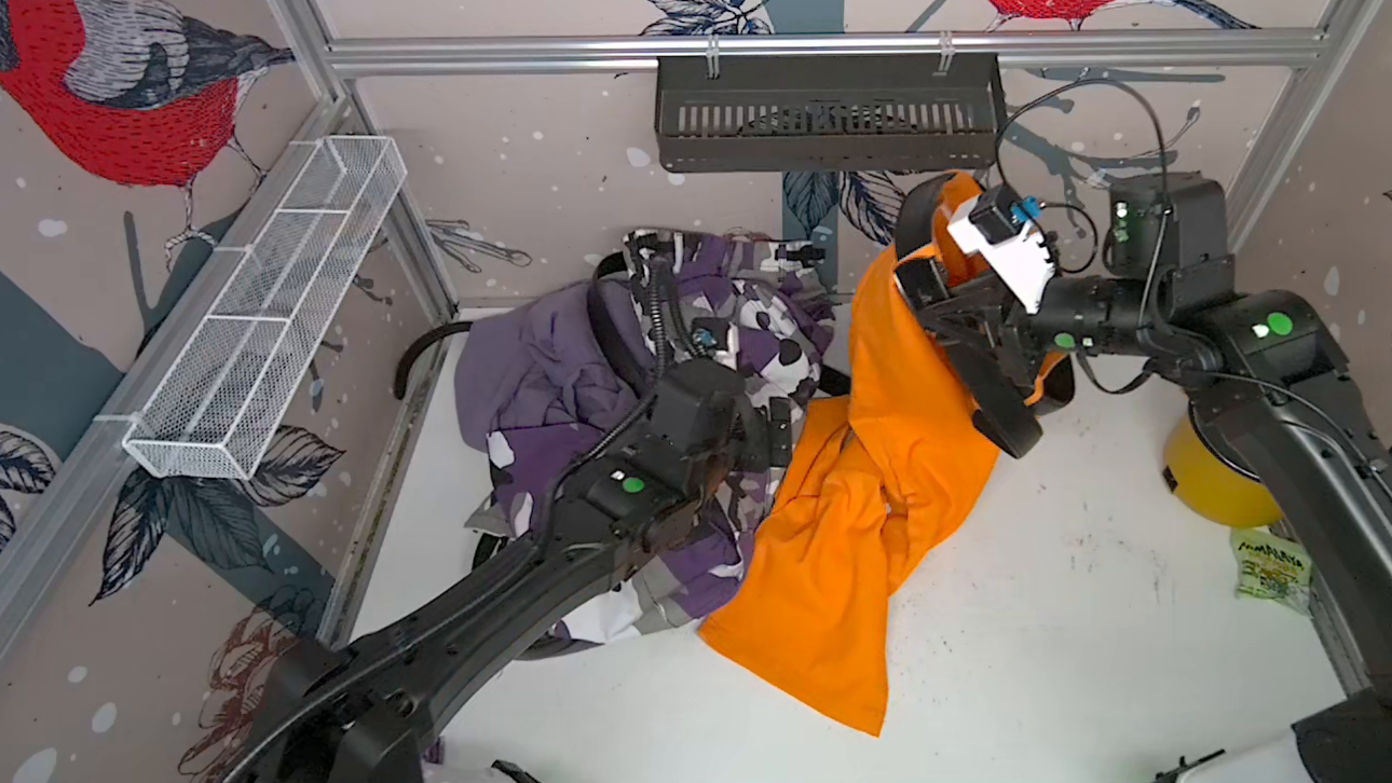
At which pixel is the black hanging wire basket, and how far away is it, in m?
(715, 113), 0.959 m
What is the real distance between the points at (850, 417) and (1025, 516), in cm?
26.2
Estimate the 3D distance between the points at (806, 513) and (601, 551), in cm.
45.4
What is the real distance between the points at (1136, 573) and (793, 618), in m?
0.418
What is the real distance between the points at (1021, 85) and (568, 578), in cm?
83.3
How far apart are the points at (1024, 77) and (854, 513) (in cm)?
59.7
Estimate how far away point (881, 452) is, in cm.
98.4
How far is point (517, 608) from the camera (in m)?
0.491
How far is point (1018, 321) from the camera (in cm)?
57.6
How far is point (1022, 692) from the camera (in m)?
0.855
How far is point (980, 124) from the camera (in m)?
0.951
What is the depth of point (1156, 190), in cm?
50.6
